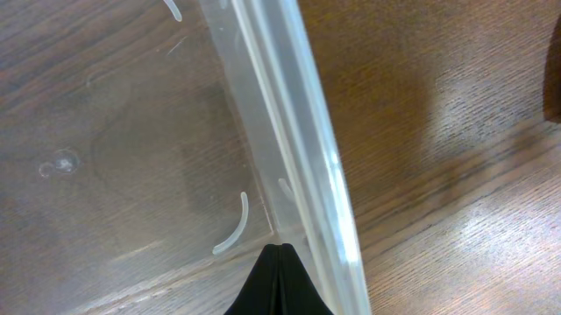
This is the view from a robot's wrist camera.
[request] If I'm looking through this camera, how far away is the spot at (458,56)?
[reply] ~16.1 cm.
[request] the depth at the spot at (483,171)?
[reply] ~17.8 cm.
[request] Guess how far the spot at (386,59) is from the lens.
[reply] ~15.4 cm.
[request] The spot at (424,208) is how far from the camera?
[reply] ~17.6 cm.
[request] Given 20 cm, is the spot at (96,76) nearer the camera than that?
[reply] Yes.
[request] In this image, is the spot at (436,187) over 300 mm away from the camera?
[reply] No.
